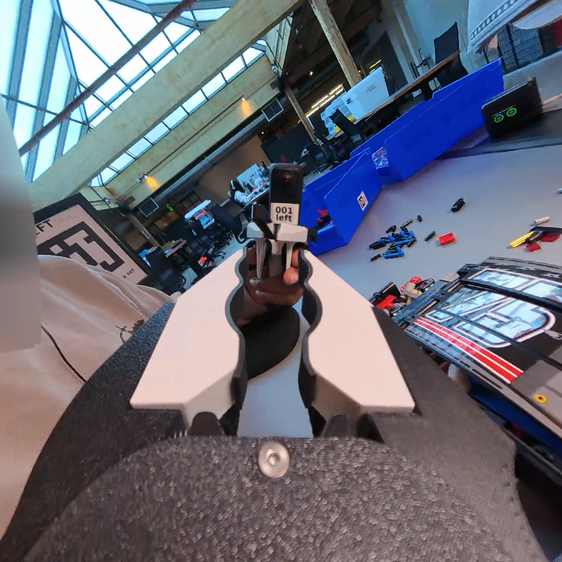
Question: Tell me how far into the scene the point at (424, 35) sits, measured from the camera. I need it in centimeters.
Answer: 466.1

Question: How far does the camera sit from the point at (469, 150) in centimeters?
Answer: 51.8

Question: I'd like the distance from the camera to the point at (389, 94). I need it in centimeters.
Answer: 402.3

Question: What distance is the point at (186, 553) from the camera at in centimeters?
Answer: 4.0

Question: In the actual world, the point at (435, 42) is how far from the point at (85, 363) in centimeters?
Answer: 468.9

Question: What distance separates the point at (85, 363) from the camera in centimeters?
Answer: 25.0

